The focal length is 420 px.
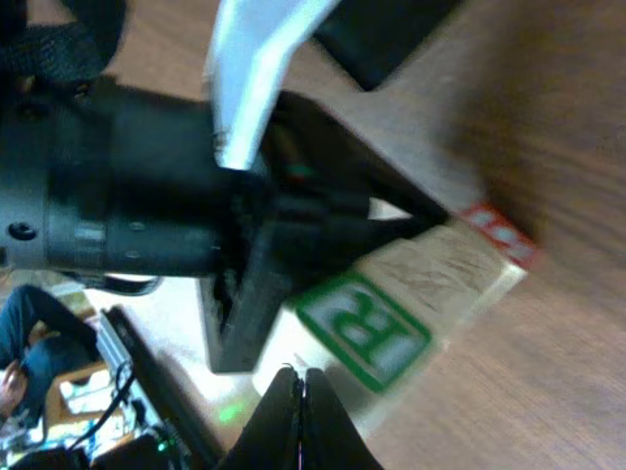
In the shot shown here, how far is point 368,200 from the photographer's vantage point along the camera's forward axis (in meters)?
0.112

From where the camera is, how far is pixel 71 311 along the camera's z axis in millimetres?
1417

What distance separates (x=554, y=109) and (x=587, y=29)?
0.028 metres

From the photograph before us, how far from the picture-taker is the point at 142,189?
0.364 feet

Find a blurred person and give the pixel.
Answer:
[24,325]

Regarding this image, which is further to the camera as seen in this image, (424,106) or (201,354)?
(201,354)

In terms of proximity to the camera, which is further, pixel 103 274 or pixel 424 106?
pixel 424 106

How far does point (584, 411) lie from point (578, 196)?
0.084 m

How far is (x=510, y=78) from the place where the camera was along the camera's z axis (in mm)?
169

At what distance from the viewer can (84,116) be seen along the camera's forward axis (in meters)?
0.108

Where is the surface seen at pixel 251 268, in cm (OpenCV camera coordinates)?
(-1.5, 0.8, 10.5)

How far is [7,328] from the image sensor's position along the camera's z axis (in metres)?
1.358

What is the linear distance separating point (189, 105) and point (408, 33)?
0.215 feet

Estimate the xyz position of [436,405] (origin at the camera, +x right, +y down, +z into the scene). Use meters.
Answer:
(0.062, 0.086, 0.214)

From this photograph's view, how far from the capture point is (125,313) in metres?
0.491

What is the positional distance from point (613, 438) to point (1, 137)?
0.222 meters

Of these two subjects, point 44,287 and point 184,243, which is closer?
point 184,243

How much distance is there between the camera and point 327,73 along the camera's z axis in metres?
0.231
